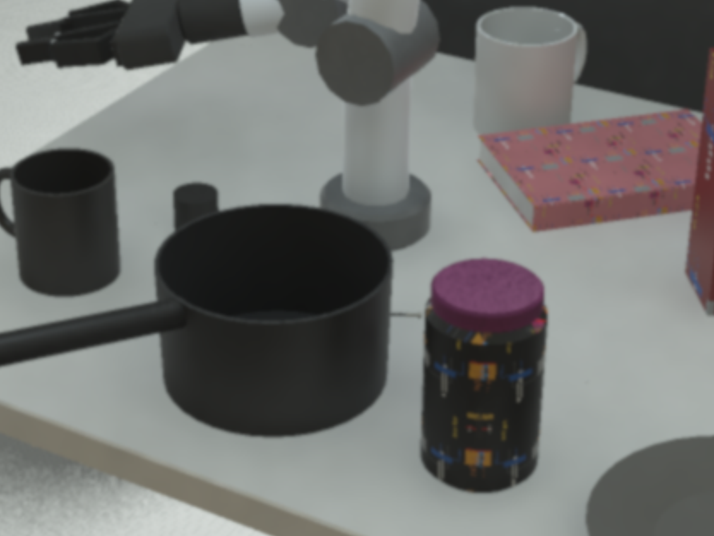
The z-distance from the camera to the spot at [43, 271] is 4.7 feet.
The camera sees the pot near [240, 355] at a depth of 4.1 feet.
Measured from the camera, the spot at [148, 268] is 4.9 feet away.
